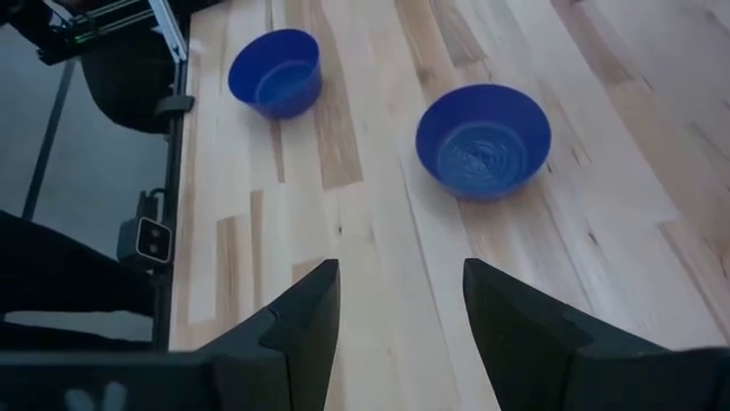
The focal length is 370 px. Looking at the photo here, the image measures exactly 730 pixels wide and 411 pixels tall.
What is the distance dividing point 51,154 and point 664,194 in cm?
239.0

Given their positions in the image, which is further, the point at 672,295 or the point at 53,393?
the point at 672,295

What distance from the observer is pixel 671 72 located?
0.361 meters

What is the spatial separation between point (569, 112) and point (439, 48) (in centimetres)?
16.8

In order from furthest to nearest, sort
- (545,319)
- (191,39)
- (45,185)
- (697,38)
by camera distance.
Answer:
(45,185) → (191,39) → (697,38) → (545,319)

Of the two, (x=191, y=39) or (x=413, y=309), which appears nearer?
(x=413, y=309)

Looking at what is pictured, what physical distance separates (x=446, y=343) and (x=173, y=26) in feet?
1.891

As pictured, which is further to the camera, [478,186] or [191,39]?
[191,39]

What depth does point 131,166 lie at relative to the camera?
5.464 feet

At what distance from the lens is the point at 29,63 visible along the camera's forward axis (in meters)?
2.234

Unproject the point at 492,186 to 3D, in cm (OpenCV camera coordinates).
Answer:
(12.0, -2.0, 35.4)

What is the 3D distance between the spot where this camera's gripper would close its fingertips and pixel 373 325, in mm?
237

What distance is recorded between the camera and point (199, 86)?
522 millimetres

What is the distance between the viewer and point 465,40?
1.446 feet

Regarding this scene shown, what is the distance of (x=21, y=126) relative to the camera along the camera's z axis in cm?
199.3

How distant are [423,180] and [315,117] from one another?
0.161 meters

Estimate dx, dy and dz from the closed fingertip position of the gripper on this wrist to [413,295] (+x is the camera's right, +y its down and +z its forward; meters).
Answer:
(0.032, 0.060, 0.224)

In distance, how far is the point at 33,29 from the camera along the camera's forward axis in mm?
586

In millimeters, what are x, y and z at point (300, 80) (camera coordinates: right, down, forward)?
(-84, -163, 475)

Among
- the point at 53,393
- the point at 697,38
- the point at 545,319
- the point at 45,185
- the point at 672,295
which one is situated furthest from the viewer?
the point at 45,185

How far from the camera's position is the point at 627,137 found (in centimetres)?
34.5

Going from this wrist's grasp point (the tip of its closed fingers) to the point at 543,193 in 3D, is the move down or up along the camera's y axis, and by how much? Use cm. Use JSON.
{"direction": "up", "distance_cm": 3.2}

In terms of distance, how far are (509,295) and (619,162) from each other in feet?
1.088

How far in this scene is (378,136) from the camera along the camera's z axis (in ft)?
1.355

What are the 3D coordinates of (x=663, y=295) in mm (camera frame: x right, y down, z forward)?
(232, 68, 287)

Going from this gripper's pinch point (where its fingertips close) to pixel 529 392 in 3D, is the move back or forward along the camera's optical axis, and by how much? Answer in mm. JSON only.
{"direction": "back", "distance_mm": 37}

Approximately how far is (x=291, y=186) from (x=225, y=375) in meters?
0.384
